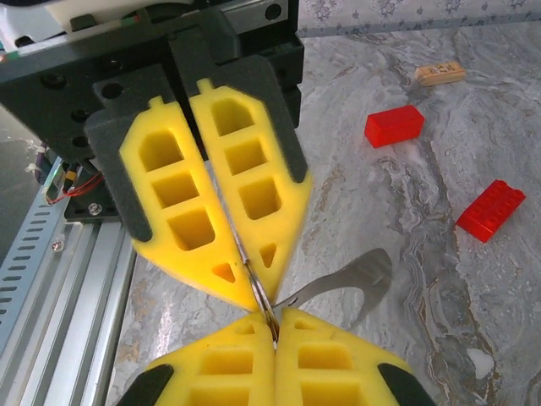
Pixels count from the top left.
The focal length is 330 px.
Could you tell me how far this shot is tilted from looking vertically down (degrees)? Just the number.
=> 37
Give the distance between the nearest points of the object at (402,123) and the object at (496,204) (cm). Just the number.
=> 10.0
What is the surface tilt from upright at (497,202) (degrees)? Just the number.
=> 87
